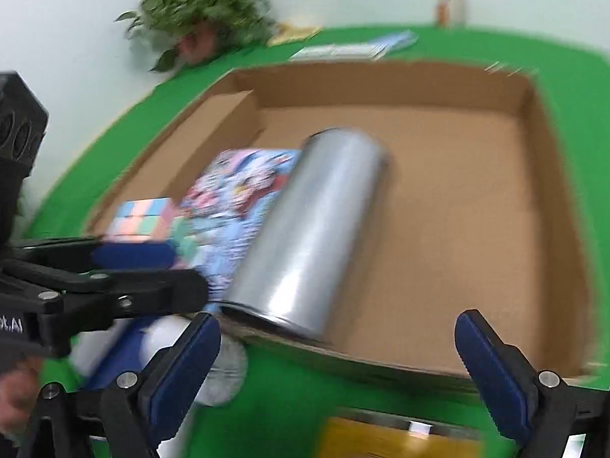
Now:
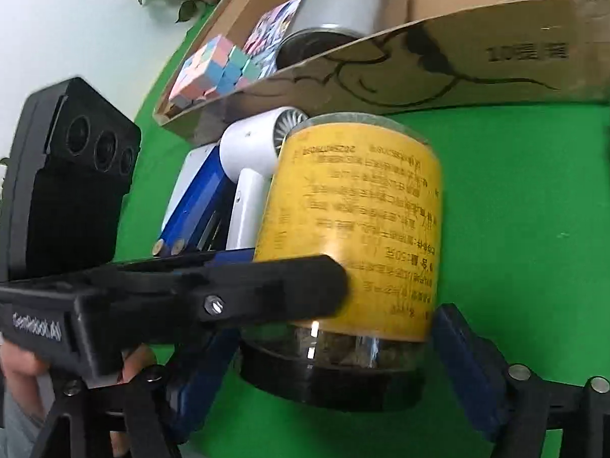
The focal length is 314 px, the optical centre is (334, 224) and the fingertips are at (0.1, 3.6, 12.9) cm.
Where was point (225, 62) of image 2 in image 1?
[164, 240]
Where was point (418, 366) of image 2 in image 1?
out of view
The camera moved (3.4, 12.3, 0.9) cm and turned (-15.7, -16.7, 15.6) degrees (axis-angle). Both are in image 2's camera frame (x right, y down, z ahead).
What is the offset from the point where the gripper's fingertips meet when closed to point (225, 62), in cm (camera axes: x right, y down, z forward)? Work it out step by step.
Same point in image 1: (164, 240)
Lens distortion: too large to triangulate
Depth ≈ 27.1 cm
Right of the camera ≈ -11.0 cm
Down from the camera ≈ -16.3 cm
From the fingertips = (right, down, depth) - fingertips = (-11.0, -16.3, 27.1) - (0.1, 3.6, 12.9) = (-11.1, -19.9, 14.2) cm
Between the fingers? no
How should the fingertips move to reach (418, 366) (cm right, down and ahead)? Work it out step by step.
Same point in image 1: out of view, so can't triangulate
Depth ≈ 11.2 cm
Right of the camera ≈ 3.3 cm
Down from the camera ≈ 5.6 cm
From the fingertips = (right, down, depth) - fingertips = (3.3, 5.6, 11.2) - (0.1, 3.6, 12.9) = (3.2, 2.0, -1.7) cm
Between the fingers? maybe
